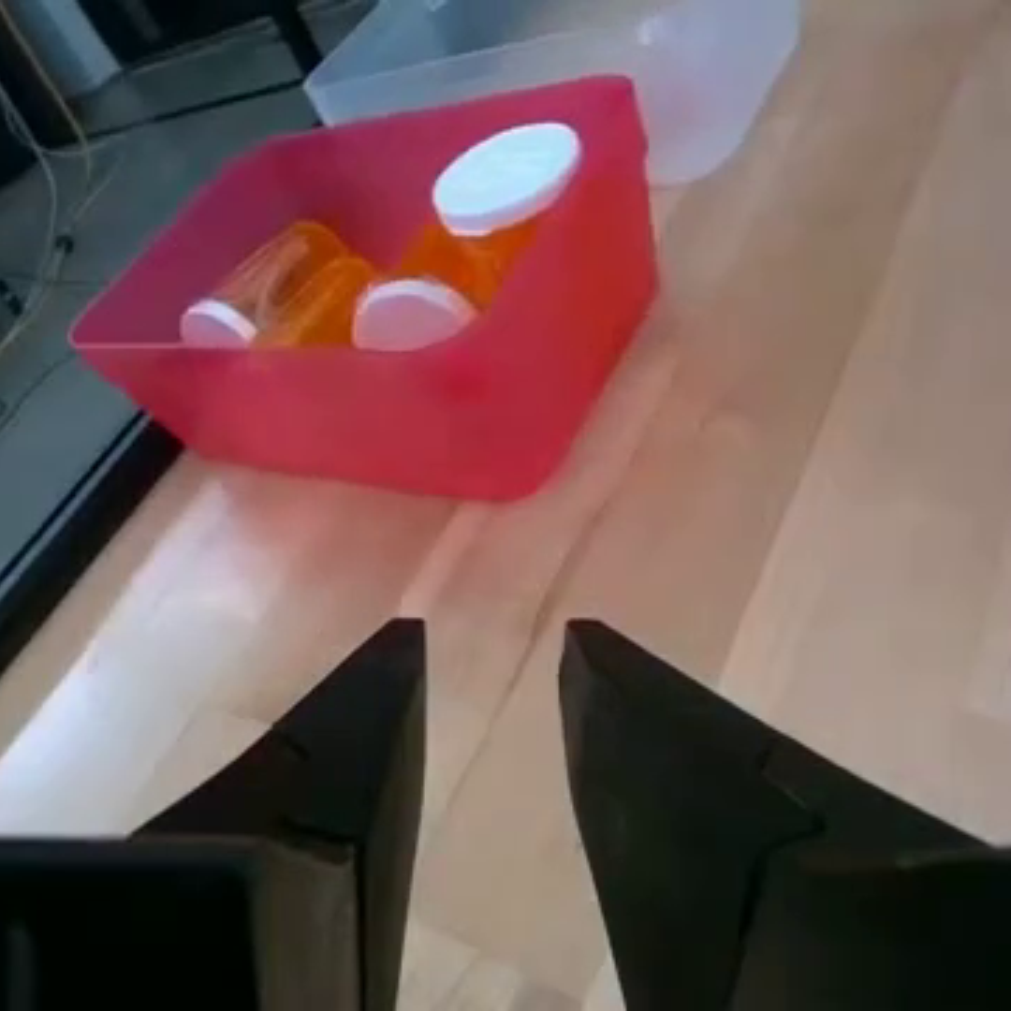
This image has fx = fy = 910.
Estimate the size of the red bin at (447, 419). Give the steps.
True span ≈ 18.6 cm
Opposite edges: (101, 374), (652, 268)
Apparent span = √((652 − 101)² + (374 − 268)²) = 561 px
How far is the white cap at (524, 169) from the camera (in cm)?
24.3
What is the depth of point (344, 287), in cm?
32.0
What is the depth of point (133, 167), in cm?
370.6
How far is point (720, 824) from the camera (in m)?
0.066
